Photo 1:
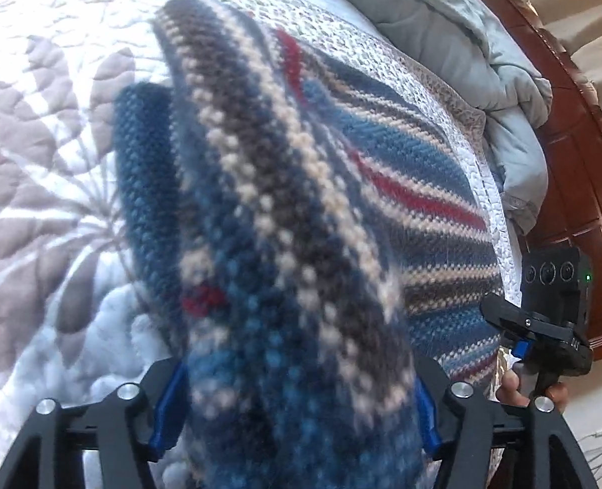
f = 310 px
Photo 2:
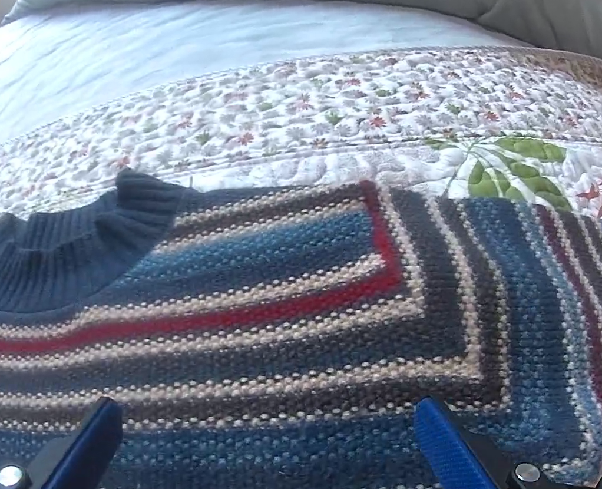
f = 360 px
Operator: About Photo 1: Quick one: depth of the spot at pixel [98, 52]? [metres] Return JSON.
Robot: {"value_m": 0.124}
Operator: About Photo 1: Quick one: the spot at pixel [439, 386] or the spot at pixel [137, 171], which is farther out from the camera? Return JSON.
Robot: {"value": "spot at pixel [137, 171]"}
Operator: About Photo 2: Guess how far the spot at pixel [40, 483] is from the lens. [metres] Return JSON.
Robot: {"value_m": 0.052}
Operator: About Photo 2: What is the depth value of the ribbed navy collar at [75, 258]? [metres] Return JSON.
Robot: {"value_m": 0.196}
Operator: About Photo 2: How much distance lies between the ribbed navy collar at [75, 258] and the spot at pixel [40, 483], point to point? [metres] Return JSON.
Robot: {"value_m": 0.172}
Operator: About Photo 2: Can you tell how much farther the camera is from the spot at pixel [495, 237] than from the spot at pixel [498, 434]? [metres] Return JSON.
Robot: {"value_m": 0.064}
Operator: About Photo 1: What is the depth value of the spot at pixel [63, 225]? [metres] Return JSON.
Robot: {"value_m": 0.092}
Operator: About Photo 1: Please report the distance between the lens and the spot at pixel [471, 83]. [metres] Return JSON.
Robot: {"value_m": 0.532}
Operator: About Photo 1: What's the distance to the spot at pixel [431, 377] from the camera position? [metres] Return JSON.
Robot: {"value_m": 0.087}
